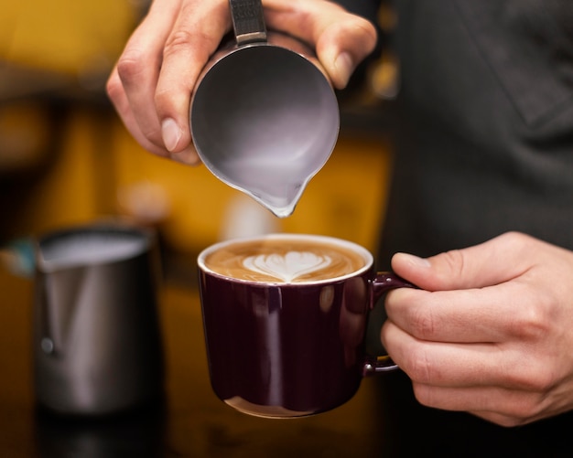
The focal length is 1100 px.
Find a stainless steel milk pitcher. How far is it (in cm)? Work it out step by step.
Location: (97, 320)
Opposite edges: (95, 413), (97, 225)
Apparent span = √((97 - 95)² + (413 - 225)²) = 188 px
Actual span ≈ 11.2 cm
Distance from the camera = focal length × actual span / apparent span = 1100 × 11.2 / 188 = 65.5 cm
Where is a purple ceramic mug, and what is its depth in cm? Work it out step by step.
Location: (289, 322)
Opposite edges: (245, 411), (329, 238)
Apparent span = √((329 - 245)² + (411 - 238)²) = 192 px
Actual span ≈ 10.1 cm
Distance from the camera = focal length × actual span / apparent span = 1100 × 10.1 / 192 = 57.9 cm
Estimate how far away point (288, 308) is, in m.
0.559
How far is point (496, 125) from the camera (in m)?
0.764
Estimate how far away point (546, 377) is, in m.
0.596
